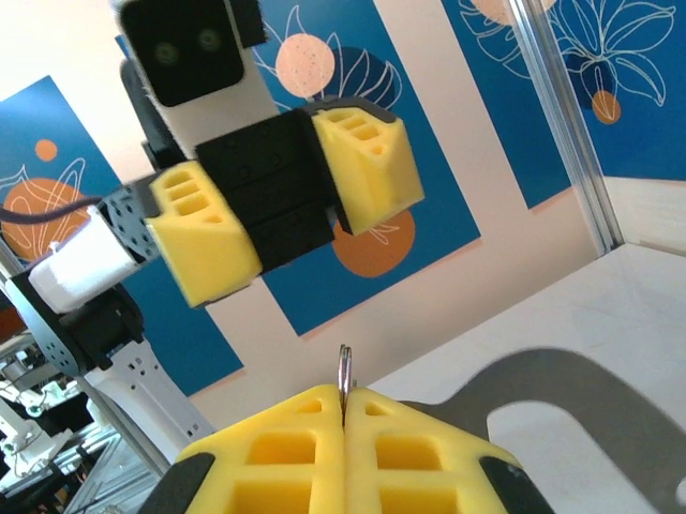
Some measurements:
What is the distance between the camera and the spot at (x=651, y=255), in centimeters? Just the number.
72.6
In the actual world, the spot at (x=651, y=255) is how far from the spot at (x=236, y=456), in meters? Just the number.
0.866
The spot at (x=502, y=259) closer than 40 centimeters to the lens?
no
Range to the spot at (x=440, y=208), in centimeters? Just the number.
80.6
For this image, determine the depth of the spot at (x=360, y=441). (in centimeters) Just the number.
6.8
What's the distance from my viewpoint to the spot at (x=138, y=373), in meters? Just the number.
0.471
